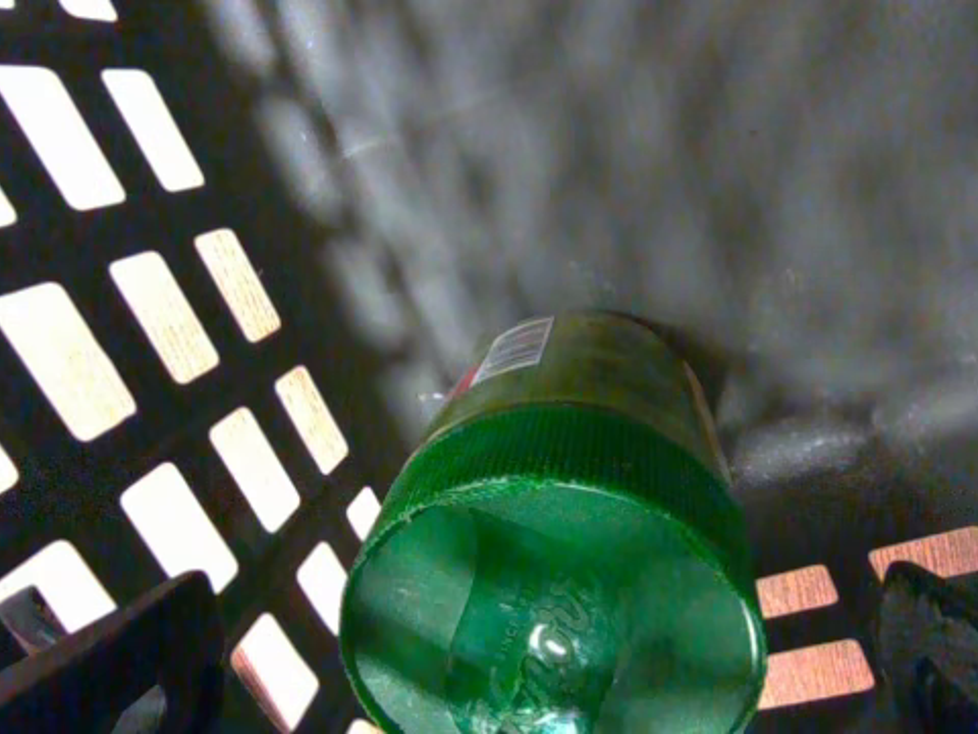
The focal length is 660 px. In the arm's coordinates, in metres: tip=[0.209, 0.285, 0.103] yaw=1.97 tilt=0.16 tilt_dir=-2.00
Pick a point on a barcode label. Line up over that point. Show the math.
Barcode label: at (516, 353)
Spot straight below the gripper: (547, 595)
Error right in the picture ≈ -0.013 m
Error up in the picture ≈ 0.021 m
Picture right, in the arm's axes = (cos(yaw), sin(yaw)) = (cos(1.97), sin(1.97)) = (-0.389, 0.921)
Picture up, in the arm's axes = (-sin(yaw), cos(yaw)) = (-0.921, -0.389)
Move = error right · picture right + error up · picture up = -0.013 · (-0.389, 0.921) + 0.021 · (-0.921, -0.389) = (-0.014, -0.020) m
Goal = tip + move = (0.209, 0.285) + (-0.014, -0.020) = (0.195, 0.265) m
Length of the move = √((-0.014)² + (-0.020)²) = 0.024 m
Already lined up (within 0.02 m)? 0.024 ≥ 0.02, so no
